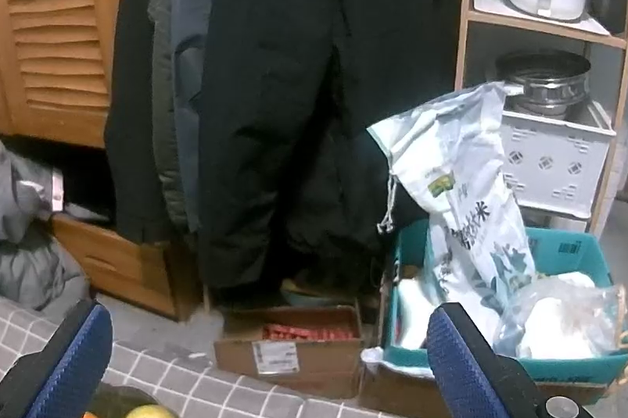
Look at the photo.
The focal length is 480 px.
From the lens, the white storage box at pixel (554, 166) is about 70 cm away.
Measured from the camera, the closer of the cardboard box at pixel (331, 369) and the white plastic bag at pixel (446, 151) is the white plastic bag.
